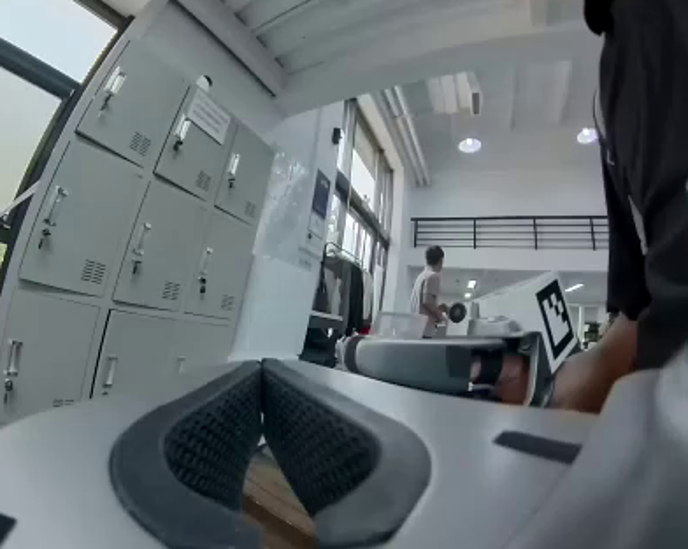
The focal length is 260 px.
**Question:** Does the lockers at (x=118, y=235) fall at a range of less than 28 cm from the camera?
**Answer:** no

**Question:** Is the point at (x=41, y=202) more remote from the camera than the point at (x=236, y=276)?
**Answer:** no

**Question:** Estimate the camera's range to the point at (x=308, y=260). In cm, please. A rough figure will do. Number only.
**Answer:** 258

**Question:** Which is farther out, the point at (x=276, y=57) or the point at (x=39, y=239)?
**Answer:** point at (x=276, y=57)

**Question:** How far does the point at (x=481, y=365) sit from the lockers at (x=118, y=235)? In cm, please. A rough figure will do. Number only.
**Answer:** 91

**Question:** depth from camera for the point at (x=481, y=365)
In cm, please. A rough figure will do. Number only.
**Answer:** 18

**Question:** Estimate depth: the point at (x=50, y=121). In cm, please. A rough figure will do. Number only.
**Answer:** 66

